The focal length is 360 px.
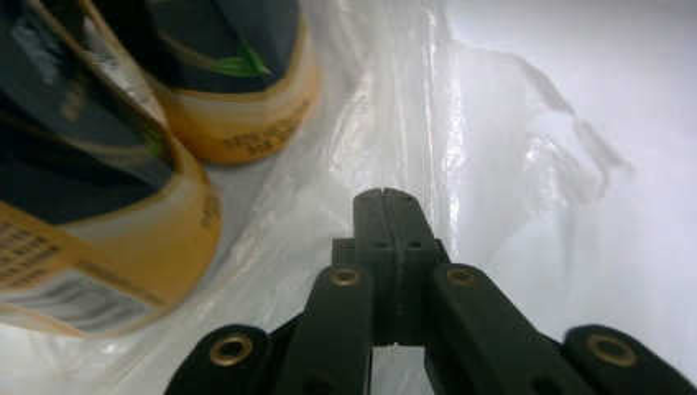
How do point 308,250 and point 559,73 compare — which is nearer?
point 308,250

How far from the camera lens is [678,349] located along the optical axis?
0.315 ft

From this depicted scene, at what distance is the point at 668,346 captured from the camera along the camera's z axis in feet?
0.316

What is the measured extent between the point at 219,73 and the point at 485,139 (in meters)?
0.085

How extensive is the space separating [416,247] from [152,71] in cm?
8.2

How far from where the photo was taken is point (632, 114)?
13.0 centimetres

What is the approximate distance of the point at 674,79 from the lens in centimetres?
13.6

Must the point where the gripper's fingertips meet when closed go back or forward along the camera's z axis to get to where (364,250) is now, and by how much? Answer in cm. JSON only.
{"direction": "back", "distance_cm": 3.4}

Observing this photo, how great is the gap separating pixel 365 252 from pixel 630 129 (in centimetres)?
11.5

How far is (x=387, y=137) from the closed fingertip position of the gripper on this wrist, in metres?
0.032

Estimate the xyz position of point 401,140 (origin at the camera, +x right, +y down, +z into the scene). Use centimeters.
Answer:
(1.9, -2.0, 12.6)

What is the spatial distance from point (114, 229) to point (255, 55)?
57 mm

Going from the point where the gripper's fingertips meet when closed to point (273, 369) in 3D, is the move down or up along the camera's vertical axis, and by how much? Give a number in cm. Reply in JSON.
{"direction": "down", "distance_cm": 2.0}

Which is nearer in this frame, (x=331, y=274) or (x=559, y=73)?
(x=331, y=274)

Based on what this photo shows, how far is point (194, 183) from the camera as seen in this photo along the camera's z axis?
0.329 ft

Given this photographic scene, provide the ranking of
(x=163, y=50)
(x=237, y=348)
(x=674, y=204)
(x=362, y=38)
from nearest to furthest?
(x=237, y=348)
(x=163, y=50)
(x=674, y=204)
(x=362, y=38)

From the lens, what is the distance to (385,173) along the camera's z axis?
0.393ft

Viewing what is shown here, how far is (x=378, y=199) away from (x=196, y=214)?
0.051 m

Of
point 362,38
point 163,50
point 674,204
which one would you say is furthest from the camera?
point 362,38

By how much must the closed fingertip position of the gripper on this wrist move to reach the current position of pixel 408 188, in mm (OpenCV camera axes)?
(10, -10, 3)

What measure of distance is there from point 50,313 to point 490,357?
90 mm

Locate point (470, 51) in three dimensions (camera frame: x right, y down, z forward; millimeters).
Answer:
(47, -57, 138)

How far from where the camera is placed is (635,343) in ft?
0.183

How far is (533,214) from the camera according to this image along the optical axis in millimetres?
119

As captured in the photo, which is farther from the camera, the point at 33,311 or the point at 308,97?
the point at 308,97

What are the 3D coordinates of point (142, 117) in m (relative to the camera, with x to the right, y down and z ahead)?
(-0.049, -0.019, 0.084)

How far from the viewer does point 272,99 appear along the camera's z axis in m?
0.113
